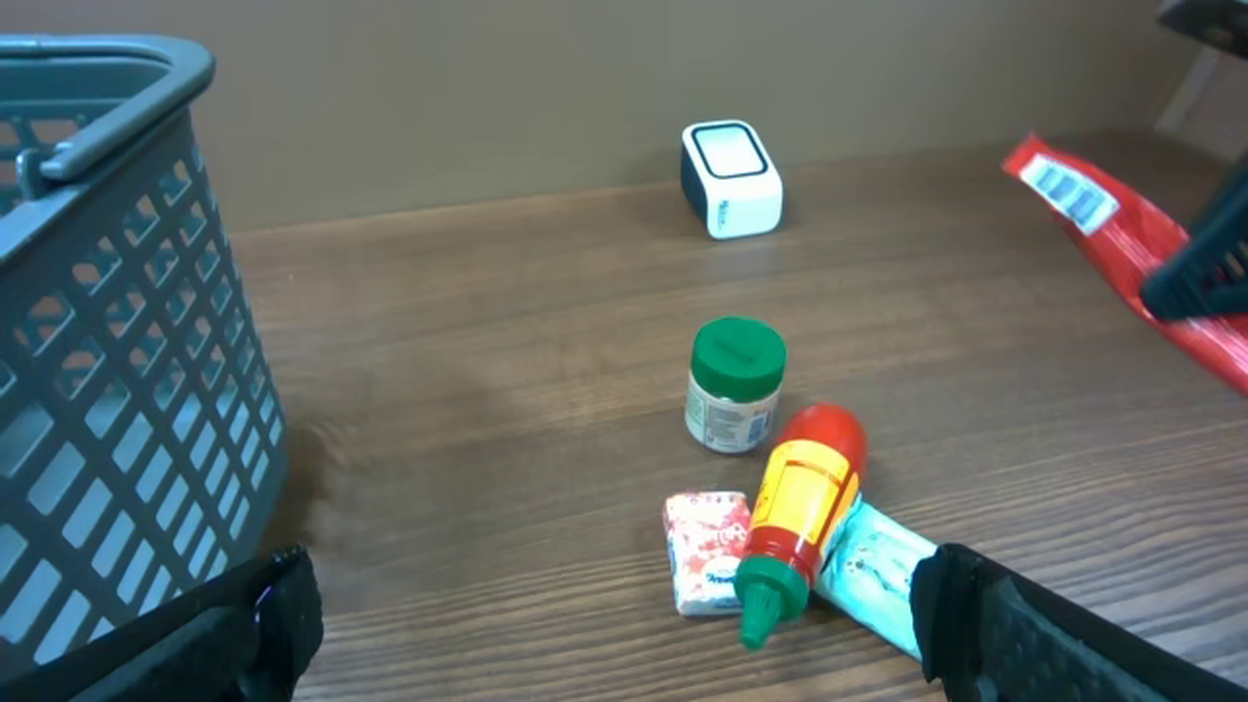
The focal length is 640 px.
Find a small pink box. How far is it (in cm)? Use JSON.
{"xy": [704, 515], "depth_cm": 41.2}
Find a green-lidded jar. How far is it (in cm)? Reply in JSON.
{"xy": [738, 359], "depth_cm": 44.0}
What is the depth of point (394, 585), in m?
0.401
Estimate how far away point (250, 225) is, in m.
0.725
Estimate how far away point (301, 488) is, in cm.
45.7
